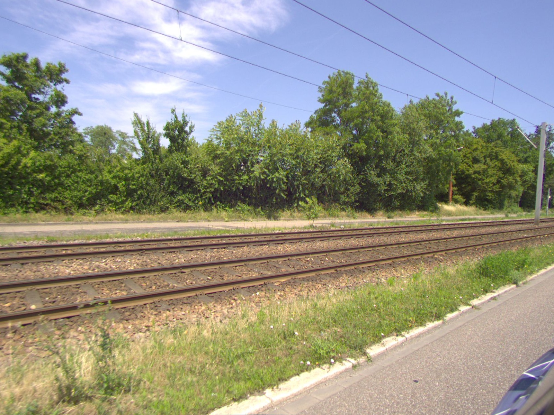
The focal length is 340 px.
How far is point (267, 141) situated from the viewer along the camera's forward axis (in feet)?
79.8

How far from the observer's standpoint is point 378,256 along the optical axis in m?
9.36

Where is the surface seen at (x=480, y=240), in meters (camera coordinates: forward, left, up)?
(14.54, -8.30, -1.29)

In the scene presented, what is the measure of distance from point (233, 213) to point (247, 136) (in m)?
4.56

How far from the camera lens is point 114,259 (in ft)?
23.2

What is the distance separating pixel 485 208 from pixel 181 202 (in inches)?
2057

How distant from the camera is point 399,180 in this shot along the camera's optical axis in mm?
32410

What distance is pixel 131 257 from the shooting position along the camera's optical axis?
24.5 ft

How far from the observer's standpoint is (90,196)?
15798 millimetres

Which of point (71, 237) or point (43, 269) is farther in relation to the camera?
point (71, 237)

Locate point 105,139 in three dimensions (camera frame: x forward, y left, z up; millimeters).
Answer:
(73231, 37617, 14351)

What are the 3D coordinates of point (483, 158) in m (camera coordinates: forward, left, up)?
(54.86, -31.80, 7.30)

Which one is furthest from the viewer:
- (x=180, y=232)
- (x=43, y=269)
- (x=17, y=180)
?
(x=17, y=180)

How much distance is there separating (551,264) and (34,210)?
65.9 feet

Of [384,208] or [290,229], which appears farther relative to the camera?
[384,208]

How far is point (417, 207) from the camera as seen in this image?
35868mm

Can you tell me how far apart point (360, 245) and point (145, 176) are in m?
11.4

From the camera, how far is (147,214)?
682 inches

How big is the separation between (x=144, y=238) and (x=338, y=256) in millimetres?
5873

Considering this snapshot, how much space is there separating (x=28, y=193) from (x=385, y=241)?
1493 cm

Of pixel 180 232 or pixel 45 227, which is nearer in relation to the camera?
pixel 180 232

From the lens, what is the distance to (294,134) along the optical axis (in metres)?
24.5

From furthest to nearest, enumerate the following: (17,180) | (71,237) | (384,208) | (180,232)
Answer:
(384,208), (17,180), (180,232), (71,237)
